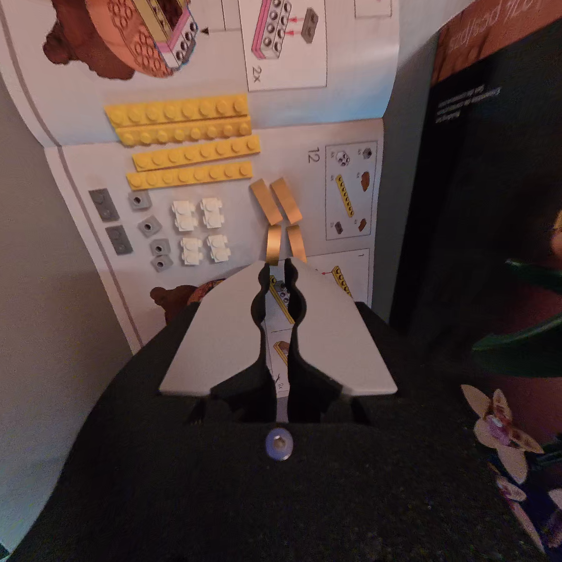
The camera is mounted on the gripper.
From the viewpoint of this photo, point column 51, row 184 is 0.12 metres away.
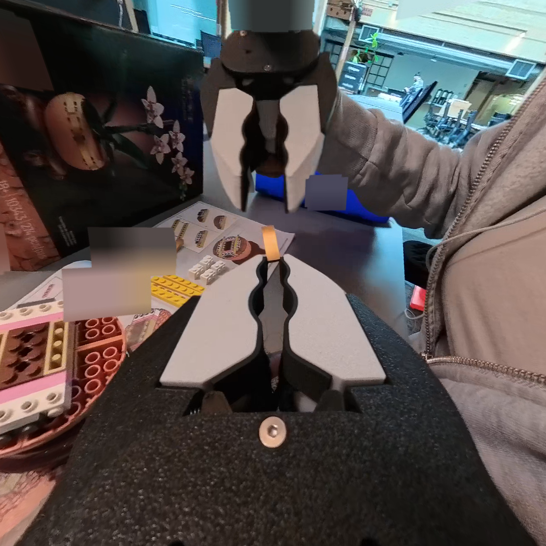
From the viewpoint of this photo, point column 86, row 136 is 0.21 metres away.
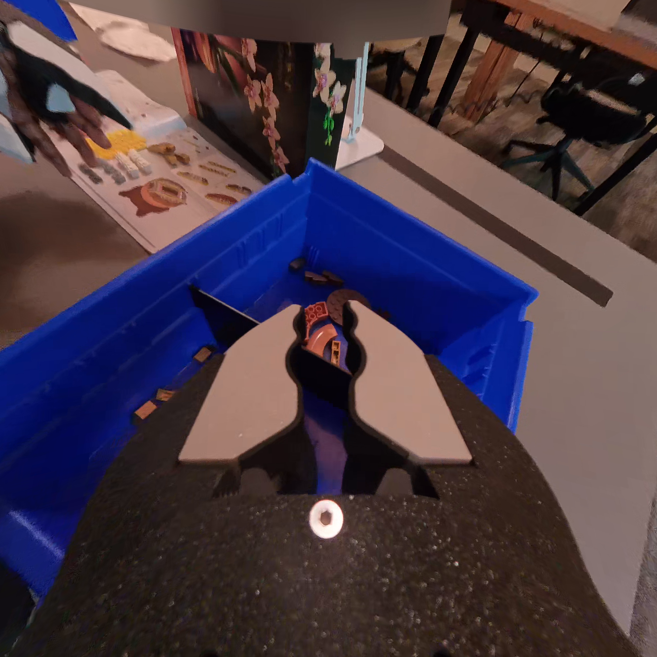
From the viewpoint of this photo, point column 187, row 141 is 0.39 metres away.
